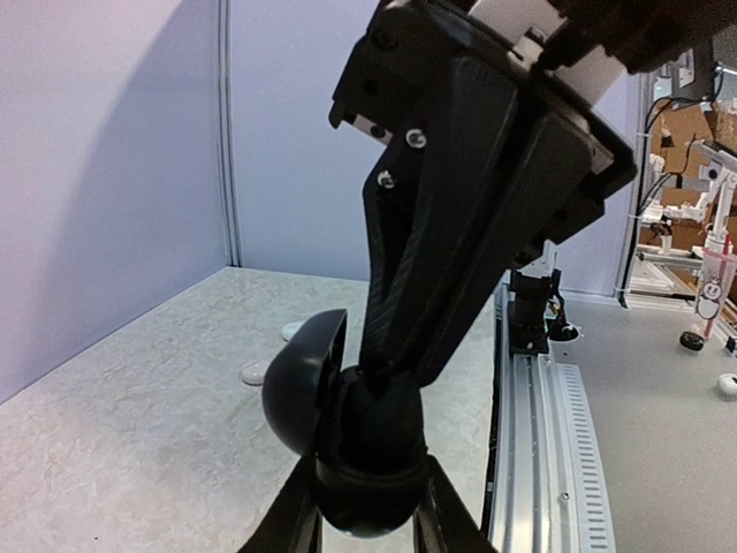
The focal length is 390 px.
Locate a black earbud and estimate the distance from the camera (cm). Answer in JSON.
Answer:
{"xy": [363, 462], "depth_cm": 7.3}

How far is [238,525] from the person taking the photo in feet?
1.031

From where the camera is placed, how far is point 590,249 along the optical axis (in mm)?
798

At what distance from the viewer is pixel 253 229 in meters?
1.066

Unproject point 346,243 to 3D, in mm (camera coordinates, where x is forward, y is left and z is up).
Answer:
(984, 48, 69)

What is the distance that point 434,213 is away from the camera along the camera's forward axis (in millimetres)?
82

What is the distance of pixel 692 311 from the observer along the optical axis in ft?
2.318

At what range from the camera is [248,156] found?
39.23 inches

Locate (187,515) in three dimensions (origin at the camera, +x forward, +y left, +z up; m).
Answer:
(0.317, 0.181, -0.249)

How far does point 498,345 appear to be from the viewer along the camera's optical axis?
2.145 ft

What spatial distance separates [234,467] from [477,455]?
27.8cm

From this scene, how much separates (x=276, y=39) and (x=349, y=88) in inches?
36.60

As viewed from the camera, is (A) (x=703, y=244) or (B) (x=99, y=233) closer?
(B) (x=99, y=233)

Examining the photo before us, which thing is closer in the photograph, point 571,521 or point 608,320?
point 571,521

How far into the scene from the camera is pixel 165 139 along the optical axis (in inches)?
30.86

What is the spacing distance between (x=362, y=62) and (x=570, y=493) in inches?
17.17

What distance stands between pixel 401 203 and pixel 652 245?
139.1 centimetres
